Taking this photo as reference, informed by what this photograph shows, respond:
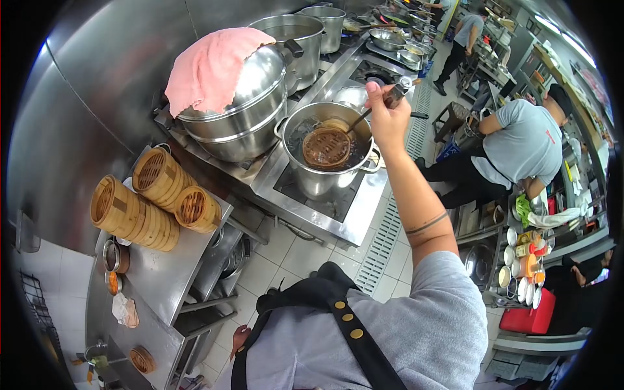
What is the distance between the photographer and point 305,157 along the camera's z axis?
58.5cm

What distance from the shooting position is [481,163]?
85.0 centimetres

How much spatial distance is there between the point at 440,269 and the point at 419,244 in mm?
119

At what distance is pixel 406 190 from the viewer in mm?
361

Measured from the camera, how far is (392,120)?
0.314 meters

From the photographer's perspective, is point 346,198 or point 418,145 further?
point 418,145

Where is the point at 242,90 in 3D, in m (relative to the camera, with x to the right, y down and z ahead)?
(-0.214, -0.299, 0.503)

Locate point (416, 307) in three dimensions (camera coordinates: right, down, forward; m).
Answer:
(0.124, 0.142, 0.196)

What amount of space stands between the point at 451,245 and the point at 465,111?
2083 mm

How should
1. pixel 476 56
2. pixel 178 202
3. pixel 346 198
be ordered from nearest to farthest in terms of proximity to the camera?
pixel 178 202 → pixel 346 198 → pixel 476 56

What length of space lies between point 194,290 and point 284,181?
0.880 meters

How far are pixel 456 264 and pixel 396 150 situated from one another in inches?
9.03

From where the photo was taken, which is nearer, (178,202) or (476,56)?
(178,202)

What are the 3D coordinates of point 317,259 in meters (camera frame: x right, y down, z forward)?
(0.007, 0.511, 1.465)

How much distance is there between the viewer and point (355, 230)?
0.752 metres

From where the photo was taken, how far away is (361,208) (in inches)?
31.02

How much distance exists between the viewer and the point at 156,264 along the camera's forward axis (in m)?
0.602

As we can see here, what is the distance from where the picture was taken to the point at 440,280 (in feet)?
0.750

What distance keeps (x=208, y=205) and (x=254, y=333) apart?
45.1cm

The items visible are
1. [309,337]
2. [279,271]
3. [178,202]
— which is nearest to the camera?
[309,337]

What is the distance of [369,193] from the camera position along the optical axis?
0.805m

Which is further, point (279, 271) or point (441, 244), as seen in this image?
point (279, 271)

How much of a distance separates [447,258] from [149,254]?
1.019m
